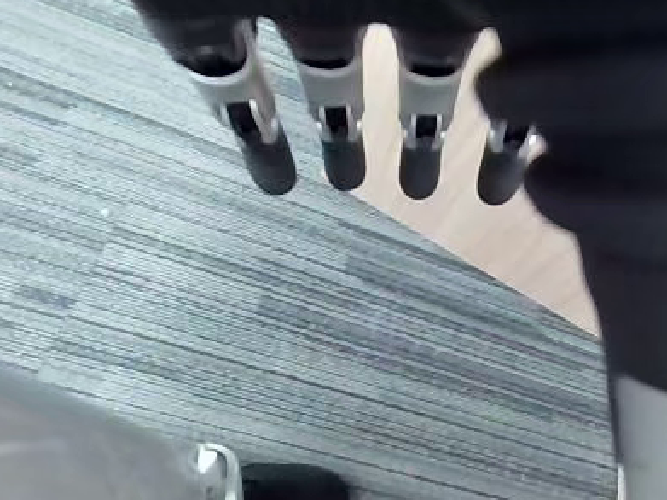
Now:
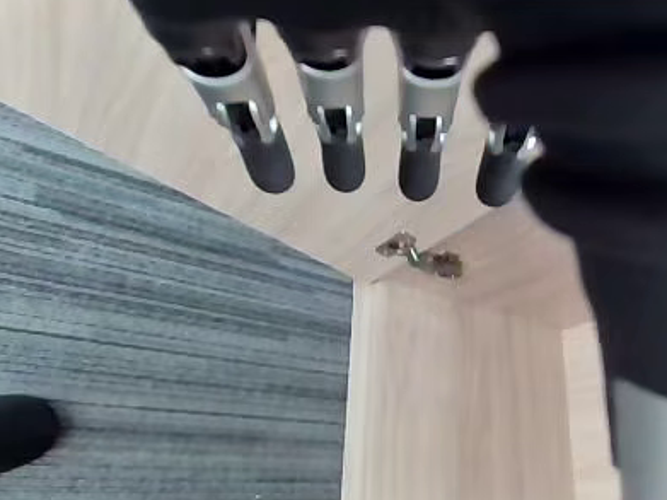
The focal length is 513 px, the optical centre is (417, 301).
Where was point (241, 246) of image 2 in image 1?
[510, 318]
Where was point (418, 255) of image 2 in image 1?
out of view
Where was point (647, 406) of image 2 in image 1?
on the gripper
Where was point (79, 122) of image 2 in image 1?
[396, 197]
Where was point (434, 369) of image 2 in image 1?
out of view
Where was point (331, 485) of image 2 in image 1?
out of view
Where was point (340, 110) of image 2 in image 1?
on the gripper
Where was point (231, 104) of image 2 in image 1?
on the gripper
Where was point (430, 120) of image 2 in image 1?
on the gripper
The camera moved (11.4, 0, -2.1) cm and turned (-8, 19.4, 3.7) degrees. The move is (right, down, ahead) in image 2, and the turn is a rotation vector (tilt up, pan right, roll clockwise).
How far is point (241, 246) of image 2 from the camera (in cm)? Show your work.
Same point in image 1: (510, 318)
Lens distortion: small
Without the rotation = (510, 318) rotated by (8, -19.4, -3.7) degrees = (333, 245)
Disparity in x = 333 - 241 = 92 px
Pixels from centre = 333 - 417 = -84 px
Depth = (focal length * move right - pixels from centre * move ahead) / disparity = (513 * 11.4 - (-84) * (-2.1)) / 92 = (5848.2 - 176.4) / 92 = 5671.8 / 92 = 61.6 cm
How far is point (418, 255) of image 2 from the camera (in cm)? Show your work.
Same point in image 1: out of view, so can't triangulate
Depth by eye: about 55.8 cm
